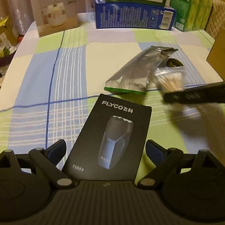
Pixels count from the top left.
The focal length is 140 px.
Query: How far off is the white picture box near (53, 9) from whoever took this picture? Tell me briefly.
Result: Depth: 29.8 cm.
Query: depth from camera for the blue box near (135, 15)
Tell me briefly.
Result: Approximately 36.4 cm.
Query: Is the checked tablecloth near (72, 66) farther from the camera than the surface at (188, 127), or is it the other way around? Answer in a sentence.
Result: That's the checked tablecloth near (72, 66).
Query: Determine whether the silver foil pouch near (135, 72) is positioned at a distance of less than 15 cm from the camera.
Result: No.
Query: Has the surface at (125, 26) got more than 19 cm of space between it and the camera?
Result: Yes.
